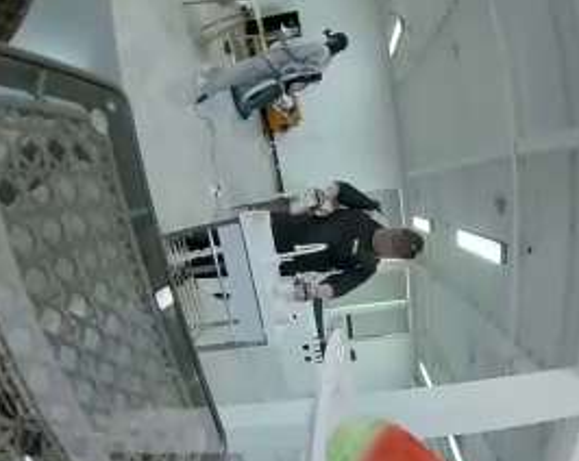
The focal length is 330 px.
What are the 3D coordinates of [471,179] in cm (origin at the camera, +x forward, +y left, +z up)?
(359.7, -204.2, 67.9)

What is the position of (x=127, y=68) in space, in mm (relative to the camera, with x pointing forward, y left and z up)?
(2158, 1065, 1141)

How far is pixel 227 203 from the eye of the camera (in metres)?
3.588

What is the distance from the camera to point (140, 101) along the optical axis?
2.271 meters

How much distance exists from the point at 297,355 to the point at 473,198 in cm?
303.0

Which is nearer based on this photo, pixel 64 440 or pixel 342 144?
pixel 64 440

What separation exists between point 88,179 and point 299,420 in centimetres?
158.3

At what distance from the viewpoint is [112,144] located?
0.428 meters

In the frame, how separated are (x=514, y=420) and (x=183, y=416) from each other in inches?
73.66

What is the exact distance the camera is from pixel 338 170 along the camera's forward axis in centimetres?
605.5

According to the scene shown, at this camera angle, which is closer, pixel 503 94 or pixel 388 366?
pixel 503 94

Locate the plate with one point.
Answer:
(323, 442)

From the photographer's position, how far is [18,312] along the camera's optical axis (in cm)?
24.2

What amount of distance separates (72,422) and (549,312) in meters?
3.035

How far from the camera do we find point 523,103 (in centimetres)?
236.4

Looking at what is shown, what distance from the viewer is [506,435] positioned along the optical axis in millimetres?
2644

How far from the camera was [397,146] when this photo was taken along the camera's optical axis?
588.2 cm

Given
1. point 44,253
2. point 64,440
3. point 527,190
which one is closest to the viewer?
point 64,440
